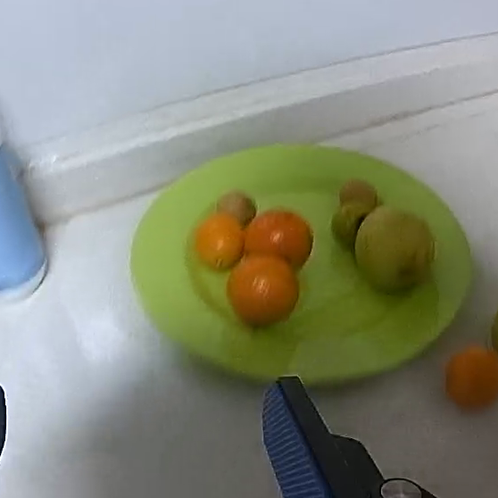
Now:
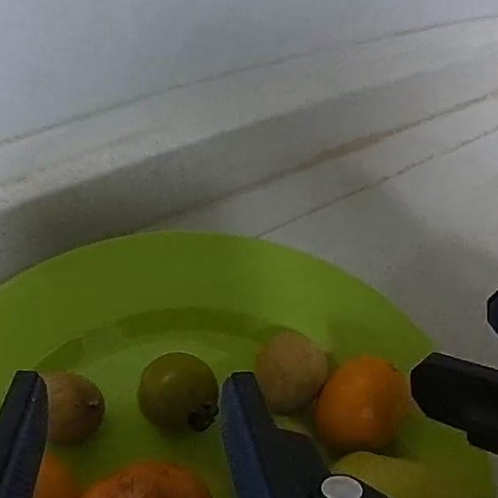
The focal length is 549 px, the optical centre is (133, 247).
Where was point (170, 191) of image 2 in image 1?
[289, 131]
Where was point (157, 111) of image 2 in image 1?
[280, 85]
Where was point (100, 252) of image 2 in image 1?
[252, 154]
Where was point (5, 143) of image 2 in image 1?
[203, 95]
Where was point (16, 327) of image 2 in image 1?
[208, 184]
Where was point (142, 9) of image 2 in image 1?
[269, 29]
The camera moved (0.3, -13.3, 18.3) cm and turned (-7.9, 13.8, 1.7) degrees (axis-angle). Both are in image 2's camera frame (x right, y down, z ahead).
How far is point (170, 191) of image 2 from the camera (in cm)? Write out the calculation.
In image 1: (289, 131)
Lens distortion: too large to triangulate
Estimated depth: about 25.5 cm
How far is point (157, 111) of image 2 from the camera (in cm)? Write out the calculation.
In image 1: (280, 85)
Lens distortion: too large to triangulate
Estimated depth: about 23.5 cm
